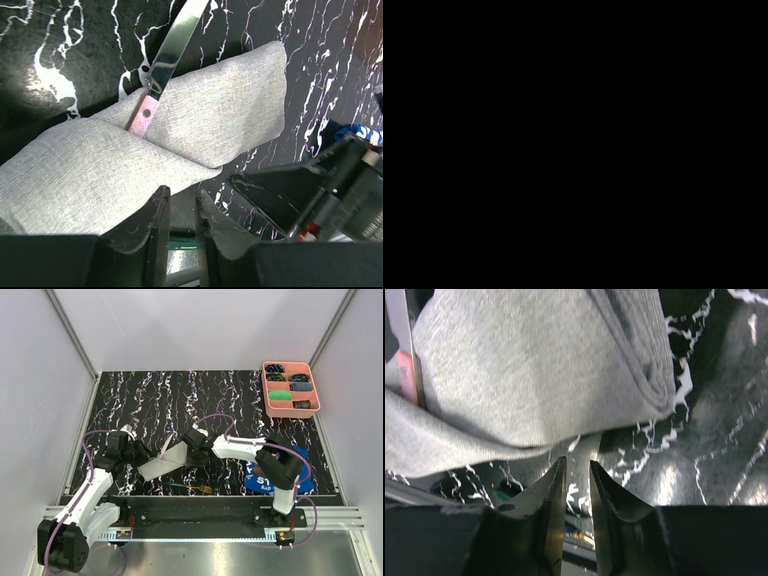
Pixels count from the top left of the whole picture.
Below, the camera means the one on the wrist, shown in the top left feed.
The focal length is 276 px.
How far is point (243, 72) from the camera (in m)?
0.230
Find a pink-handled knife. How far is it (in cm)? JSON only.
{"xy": [164, 58], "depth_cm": 19.8}
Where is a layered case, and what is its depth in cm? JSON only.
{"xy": [137, 154], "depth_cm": 18.8}
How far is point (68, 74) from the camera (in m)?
0.172
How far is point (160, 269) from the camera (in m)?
0.107
